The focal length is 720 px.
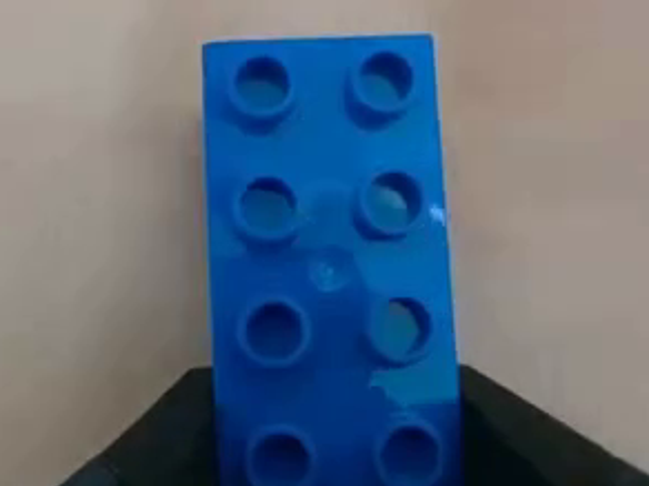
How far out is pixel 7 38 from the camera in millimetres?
116

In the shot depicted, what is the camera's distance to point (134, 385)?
0.357 feet

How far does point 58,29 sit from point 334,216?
0.060 metres

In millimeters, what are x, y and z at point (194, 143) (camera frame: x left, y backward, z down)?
(22, -120, -17)

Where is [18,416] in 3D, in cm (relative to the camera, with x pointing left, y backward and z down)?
(4.6, -10.4, 2.6)

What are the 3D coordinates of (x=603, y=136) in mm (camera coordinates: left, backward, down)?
(-51, -139, -19)

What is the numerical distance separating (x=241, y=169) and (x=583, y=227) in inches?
2.68

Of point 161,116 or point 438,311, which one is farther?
point 161,116

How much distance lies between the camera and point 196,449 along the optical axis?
78mm

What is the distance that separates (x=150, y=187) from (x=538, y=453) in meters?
0.071

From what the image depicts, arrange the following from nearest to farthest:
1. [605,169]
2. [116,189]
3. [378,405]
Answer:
[378,405]
[116,189]
[605,169]

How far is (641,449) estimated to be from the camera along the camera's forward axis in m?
0.127

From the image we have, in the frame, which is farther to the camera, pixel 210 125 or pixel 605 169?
pixel 605 169

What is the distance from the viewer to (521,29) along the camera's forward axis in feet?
0.459

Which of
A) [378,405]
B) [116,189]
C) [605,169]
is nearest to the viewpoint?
[378,405]

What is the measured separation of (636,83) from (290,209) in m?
0.082

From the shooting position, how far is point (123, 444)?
7.7 centimetres

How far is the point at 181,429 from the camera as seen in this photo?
8.1cm

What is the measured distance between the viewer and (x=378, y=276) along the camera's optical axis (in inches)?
3.77

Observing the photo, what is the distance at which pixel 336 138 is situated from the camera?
9.8 cm

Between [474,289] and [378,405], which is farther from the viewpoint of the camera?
[474,289]
